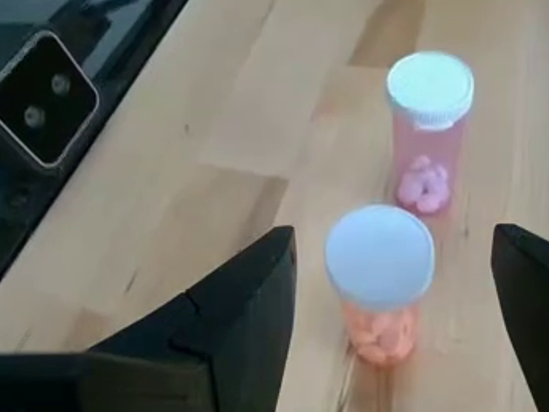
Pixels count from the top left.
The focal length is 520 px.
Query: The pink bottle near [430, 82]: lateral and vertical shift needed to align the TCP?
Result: 1.2 centimetres right, then 2.2 centimetres up
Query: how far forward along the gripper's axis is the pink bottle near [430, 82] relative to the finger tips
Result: 5.8 centimetres
